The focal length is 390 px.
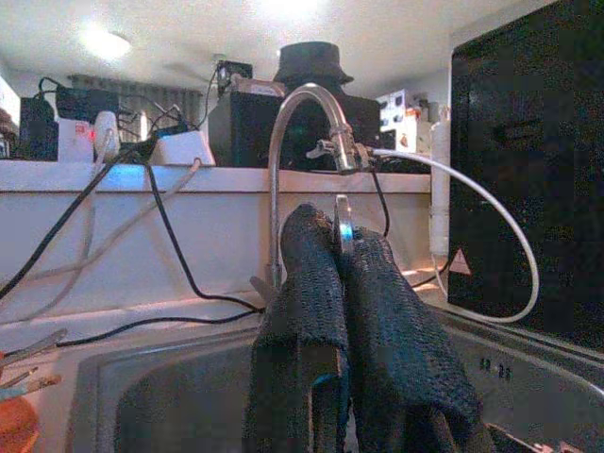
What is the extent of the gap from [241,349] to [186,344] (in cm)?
7.2

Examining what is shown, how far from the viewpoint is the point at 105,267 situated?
1.664 ft

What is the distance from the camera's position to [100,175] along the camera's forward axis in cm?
45.9

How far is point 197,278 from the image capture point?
1.874 feet

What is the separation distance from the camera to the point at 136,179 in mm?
503

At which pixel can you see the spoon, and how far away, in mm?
[342,224], 90 mm

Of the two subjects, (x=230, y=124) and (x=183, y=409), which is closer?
(x=183, y=409)

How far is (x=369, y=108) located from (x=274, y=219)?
1.147 ft

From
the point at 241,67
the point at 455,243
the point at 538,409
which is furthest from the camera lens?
the point at 241,67

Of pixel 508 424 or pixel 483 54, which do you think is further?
pixel 483 54

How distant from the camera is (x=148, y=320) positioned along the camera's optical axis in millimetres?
535

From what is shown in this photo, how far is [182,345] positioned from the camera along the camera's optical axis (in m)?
0.496

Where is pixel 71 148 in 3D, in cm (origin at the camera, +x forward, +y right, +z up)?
(51.6, -32.1, 11.1)

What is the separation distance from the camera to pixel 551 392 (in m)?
0.449

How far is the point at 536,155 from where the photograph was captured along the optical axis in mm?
527

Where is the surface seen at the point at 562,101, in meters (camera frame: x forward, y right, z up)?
(0.494, 0.334, 0.168)

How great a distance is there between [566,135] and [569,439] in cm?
36.4

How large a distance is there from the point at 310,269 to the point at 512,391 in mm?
531
